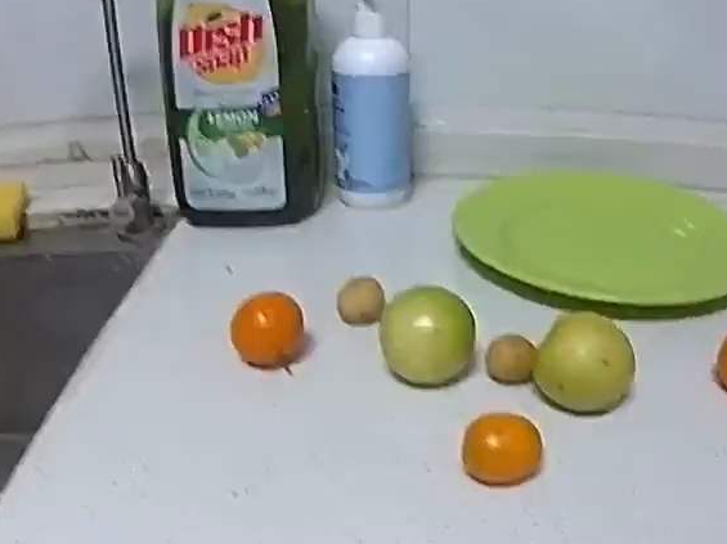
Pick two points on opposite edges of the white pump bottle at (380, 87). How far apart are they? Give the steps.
Actual size ≈ 5.9 cm
Endpoints: (331, 89), (410, 86)
Apparent size = sqrt((410 - 331)^2 + (89 - 86)^2) = 79 px
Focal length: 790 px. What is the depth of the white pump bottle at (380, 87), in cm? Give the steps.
Depth = focal length * actual size / apparent size = 790 * 5.9 / 79 = 59.0 cm
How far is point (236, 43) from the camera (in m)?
0.51
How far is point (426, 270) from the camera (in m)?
0.53
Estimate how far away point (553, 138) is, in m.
0.66
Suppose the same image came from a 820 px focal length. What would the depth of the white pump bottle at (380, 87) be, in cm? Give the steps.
Depth = focal length * actual size / apparent size = 820 * 5.9 / 79 = 61.2 cm
